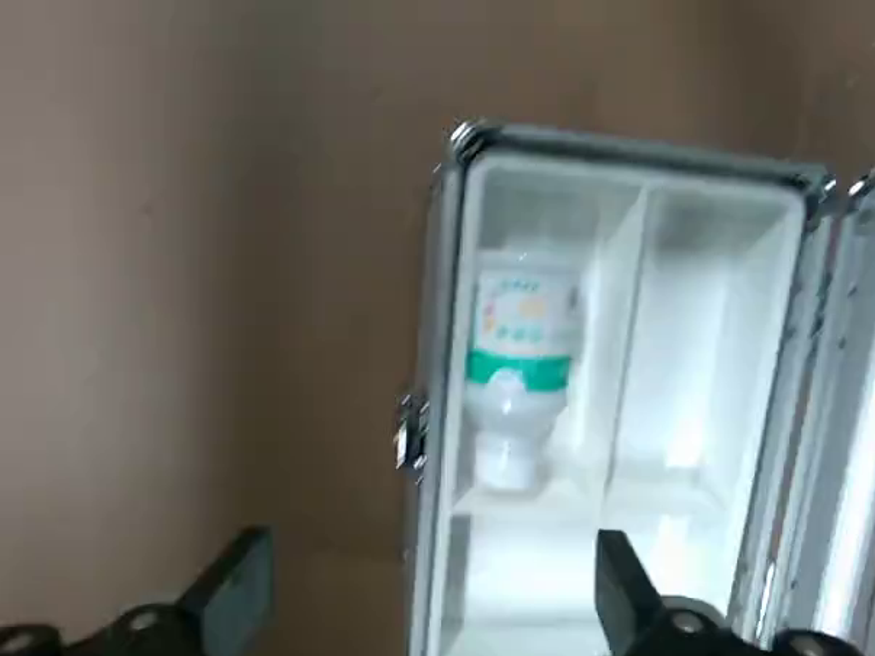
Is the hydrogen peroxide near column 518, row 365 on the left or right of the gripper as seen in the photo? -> Right
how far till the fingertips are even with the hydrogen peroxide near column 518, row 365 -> 69 millimeters
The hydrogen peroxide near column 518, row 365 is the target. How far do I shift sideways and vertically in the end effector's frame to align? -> 27 millimeters to the right; 39 millimeters up
